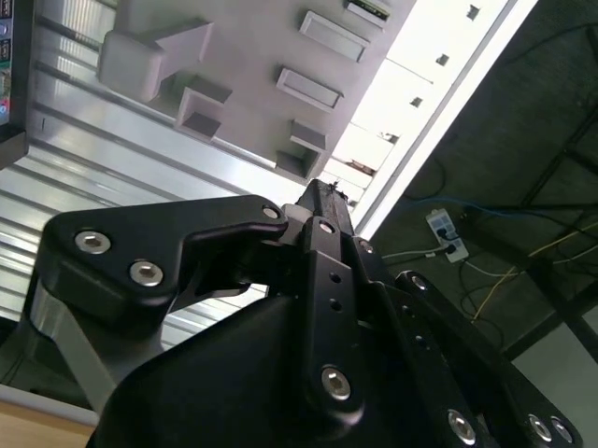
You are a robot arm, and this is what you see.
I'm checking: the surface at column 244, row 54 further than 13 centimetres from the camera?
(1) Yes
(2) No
(1)
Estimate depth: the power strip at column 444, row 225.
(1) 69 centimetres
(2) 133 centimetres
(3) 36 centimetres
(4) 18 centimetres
(2)
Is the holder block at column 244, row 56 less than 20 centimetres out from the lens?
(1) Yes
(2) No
(2)
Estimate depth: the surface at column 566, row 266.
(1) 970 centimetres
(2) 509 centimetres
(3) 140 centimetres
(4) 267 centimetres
(3)
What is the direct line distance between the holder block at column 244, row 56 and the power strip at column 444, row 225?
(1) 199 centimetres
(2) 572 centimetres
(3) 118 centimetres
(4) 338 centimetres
(3)
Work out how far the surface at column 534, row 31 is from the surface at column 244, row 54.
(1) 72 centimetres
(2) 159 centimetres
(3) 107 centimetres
(3)
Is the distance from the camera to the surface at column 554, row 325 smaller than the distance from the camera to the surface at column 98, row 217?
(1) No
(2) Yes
(1)
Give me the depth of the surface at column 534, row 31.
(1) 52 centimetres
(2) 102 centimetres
(2)
